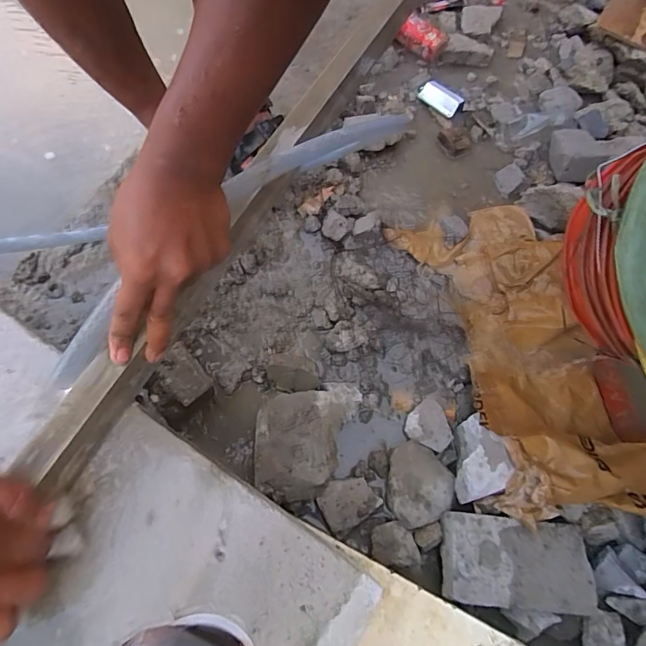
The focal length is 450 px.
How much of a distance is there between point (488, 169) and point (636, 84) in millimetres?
455

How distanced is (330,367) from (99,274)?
362 mm

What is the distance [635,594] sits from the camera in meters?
0.601

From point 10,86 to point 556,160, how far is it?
114.9 cm

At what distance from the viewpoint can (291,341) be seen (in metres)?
0.703

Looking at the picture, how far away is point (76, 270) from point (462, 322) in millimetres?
585

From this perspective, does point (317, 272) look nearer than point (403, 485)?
No

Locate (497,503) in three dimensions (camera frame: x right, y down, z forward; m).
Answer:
(0.228, 0.233, 0.593)

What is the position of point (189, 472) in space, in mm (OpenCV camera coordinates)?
(-109, 121, 380)

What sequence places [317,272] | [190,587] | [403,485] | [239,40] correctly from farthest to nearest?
[317,272], [403,485], [190,587], [239,40]

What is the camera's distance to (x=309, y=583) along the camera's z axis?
0.357 m

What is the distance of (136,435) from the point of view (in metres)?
0.389

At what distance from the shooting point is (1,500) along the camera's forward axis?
0.290 meters

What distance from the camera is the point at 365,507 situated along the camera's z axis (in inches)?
24.23

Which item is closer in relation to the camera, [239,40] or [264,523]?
[239,40]

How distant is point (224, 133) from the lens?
1.049ft

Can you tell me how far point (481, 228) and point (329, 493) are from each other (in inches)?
21.22

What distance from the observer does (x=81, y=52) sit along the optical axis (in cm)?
51.0

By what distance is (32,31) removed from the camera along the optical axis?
977 mm

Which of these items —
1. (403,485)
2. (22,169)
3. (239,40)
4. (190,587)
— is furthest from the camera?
(22,169)

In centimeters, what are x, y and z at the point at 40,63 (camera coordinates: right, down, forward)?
(-61.3, -56.6, 96.8)

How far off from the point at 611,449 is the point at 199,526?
1.715 feet

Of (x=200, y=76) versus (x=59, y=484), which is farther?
(x=59, y=484)
